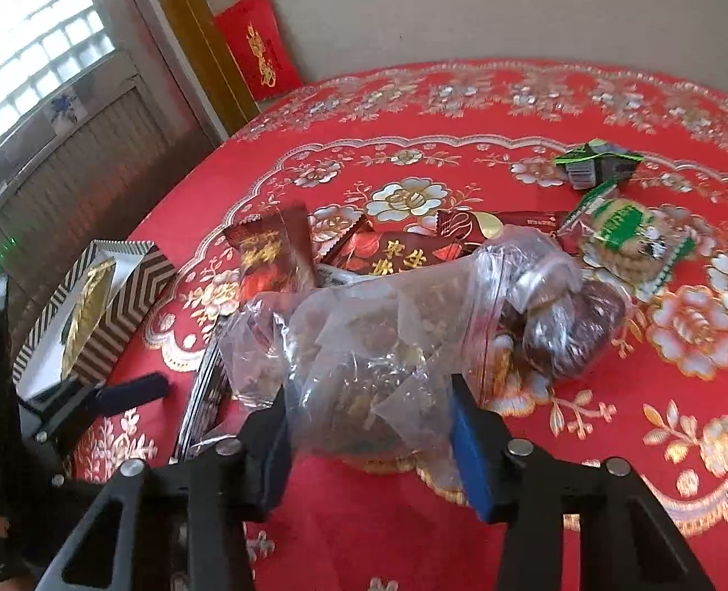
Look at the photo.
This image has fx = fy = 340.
Please determine how far apart the striped box at (117,301) and the small green packet at (595,164) are. I need it in centimetres.
about 37.1 cm
Judge whether the spot at pixel (310,366) lies more than 20 cm away from the camera. (Y/N)
N
whether the green-and-white biscuit pack at (629,234) is farther from the viewer than the striped box at (117,301)
(Y/N)
N
Which is more close to camera, the spot at pixel (641,426) or the small green packet at (595,164)?
the spot at pixel (641,426)
For this image, is the spot at pixel (406,78) less than 90 cm away from the camera? (Y/N)
Y
Tell me how much more distant the spot at pixel (159,186) is than the spot at pixel (298,254). I need it in centimetres.
about 46.6 cm
